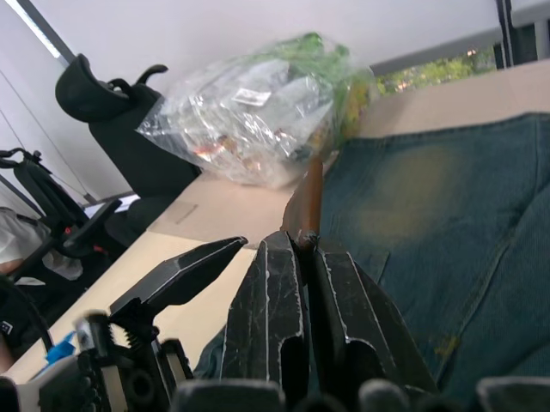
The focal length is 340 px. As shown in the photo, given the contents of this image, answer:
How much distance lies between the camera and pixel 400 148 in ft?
1.490

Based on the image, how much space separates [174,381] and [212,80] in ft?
1.533

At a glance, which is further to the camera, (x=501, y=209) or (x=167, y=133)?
(x=167, y=133)

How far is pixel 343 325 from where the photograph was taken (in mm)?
61

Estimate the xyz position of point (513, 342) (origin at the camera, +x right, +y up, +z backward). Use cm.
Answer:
(15.8, -9.1, -22.2)

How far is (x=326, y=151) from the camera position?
473 mm

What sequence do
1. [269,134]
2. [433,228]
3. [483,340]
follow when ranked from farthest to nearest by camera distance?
[269,134]
[433,228]
[483,340]

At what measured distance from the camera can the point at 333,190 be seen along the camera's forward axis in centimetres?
45.9

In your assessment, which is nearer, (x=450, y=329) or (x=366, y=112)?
(x=450, y=329)

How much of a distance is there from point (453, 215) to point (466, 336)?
12.8 cm

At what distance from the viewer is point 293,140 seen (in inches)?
16.76

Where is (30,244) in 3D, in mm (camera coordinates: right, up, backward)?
(-959, -152, -1306)

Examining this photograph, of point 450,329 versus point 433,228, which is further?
point 433,228

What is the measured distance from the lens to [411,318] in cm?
27.1

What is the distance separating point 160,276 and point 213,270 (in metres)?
0.026

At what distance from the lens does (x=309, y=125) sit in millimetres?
427

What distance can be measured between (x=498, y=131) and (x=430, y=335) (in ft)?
0.851

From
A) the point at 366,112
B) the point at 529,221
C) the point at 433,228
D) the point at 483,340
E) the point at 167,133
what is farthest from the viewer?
the point at 167,133

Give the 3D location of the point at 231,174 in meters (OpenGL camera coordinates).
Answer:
(-0.077, 0.053, -0.587)

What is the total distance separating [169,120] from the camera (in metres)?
0.602

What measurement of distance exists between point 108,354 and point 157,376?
2.8 centimetres

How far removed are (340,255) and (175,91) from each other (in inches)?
24.02

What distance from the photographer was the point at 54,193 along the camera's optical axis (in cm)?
135.5
